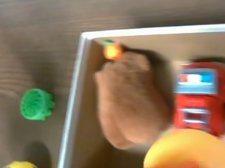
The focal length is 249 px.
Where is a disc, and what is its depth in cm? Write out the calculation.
Position in the image: (37, 103)
Opposite edges: (20, 104), (54, 104)
Apparent size = 54 - 20 = 34 px
Actual size ~ 5.8 cm
Depth = focal length * actual size / apparent size = 249 * 5.8 / 34 = 42.5 cm
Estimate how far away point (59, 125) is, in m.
0.407
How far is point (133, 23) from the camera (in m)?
0.385
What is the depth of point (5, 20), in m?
0.507
